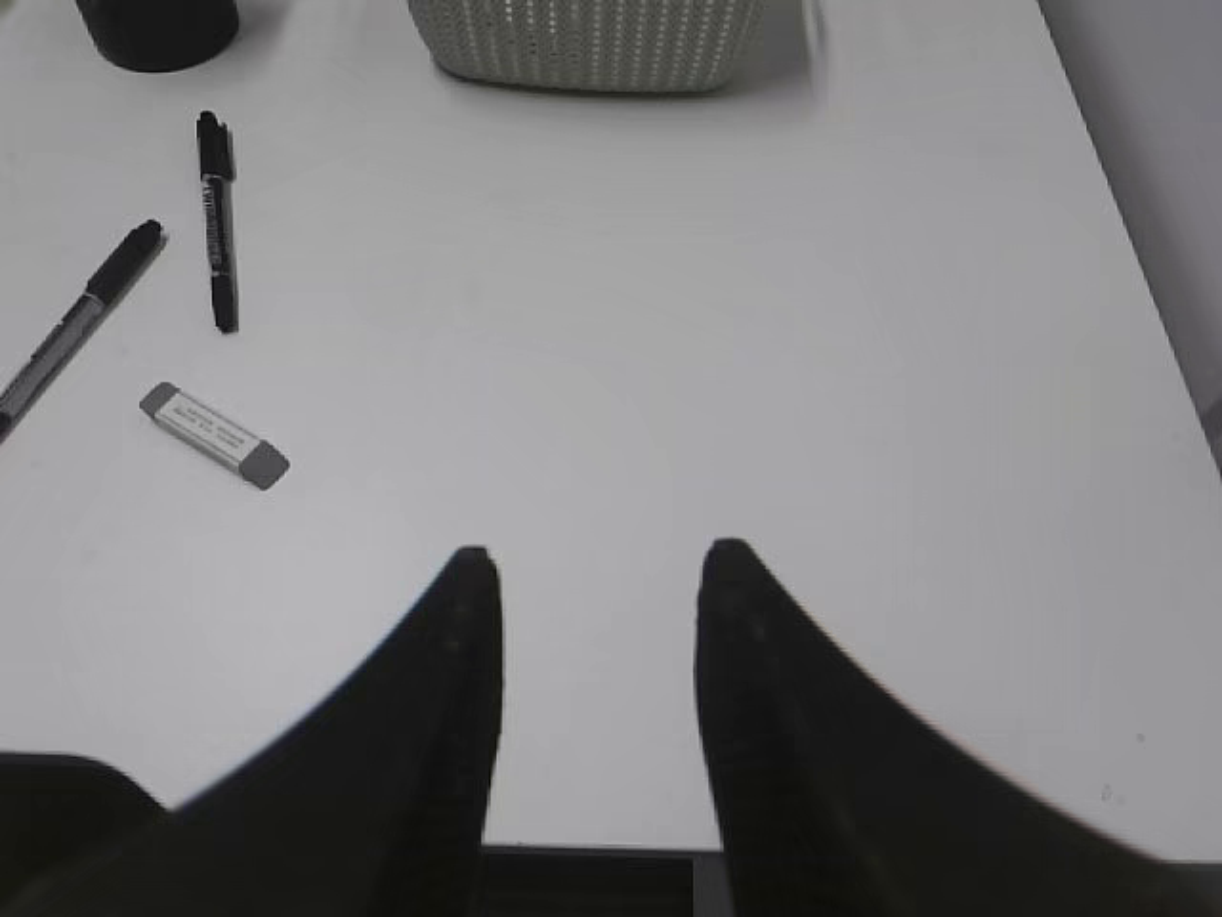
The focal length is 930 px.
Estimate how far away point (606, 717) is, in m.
0.316
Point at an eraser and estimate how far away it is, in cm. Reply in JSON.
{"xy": [216, 432], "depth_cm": 35.7}
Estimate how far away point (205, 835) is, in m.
0.063
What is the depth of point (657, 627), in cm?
33.4
